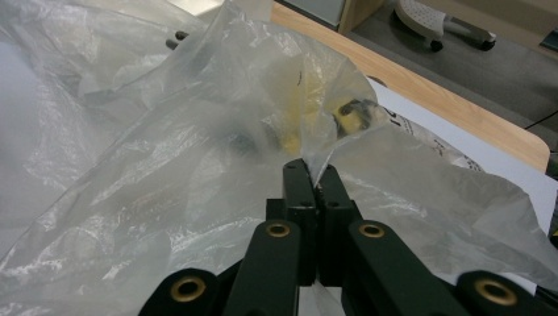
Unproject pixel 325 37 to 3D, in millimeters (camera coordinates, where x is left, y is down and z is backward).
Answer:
(-81, -207, -491)

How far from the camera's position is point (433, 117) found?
0.38m

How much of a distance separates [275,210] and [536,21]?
1431 millimetres

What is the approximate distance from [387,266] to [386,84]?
1.412 ft

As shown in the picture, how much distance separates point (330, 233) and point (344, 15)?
63.18 inches

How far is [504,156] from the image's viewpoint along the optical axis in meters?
0.35

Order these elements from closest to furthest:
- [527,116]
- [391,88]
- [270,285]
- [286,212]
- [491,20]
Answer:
[270,285] < [286,212] < [391,88] < [491,20] < [527,116]

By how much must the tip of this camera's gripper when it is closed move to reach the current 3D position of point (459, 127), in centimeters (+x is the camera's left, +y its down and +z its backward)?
(-24.7, -5.0, -28.9)

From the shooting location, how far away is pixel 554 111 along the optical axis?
1.38 m

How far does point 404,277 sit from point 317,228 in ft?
0.10

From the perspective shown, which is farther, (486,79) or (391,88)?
(486,79)

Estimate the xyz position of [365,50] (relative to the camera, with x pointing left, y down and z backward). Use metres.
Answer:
(-0.147, -0.182, -0.484)

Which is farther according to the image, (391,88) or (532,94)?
(532,94)

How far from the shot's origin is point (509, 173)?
334 mm

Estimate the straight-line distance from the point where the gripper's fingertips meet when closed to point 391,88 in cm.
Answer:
37.8

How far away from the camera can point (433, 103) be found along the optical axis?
425mm

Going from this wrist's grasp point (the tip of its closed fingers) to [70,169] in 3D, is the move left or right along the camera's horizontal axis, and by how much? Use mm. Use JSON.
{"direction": "left", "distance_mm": 188}

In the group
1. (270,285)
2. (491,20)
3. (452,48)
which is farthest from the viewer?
(452,48)

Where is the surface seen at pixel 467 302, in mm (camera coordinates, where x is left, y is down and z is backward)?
(-34, 26, -51)

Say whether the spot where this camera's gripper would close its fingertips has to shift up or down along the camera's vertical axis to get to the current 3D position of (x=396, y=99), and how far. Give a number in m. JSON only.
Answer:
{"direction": "up", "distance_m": 0.087}

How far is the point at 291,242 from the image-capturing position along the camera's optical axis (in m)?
0.06

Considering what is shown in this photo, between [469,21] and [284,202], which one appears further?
[469,21]

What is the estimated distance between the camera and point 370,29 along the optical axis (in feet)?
5.40

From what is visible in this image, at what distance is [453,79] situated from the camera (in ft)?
4.74

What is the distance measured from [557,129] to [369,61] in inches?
55.09

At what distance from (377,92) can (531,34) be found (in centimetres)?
111.9

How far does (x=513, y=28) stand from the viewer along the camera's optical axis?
1.08 m
